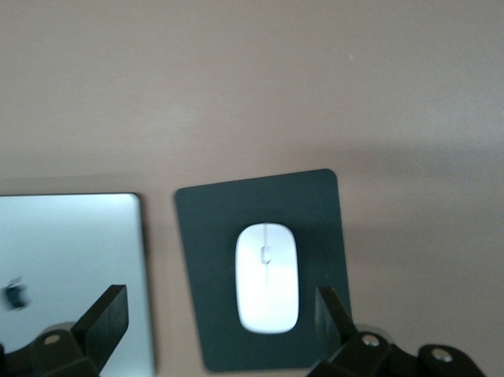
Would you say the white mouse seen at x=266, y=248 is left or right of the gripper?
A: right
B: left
A
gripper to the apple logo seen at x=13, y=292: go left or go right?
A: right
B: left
B
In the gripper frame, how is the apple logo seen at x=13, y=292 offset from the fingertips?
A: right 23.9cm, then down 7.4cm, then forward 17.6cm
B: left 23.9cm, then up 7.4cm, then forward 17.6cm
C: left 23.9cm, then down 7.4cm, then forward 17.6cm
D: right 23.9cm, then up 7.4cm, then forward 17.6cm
C
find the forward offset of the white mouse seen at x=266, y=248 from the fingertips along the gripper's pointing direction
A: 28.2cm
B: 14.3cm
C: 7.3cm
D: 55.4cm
B
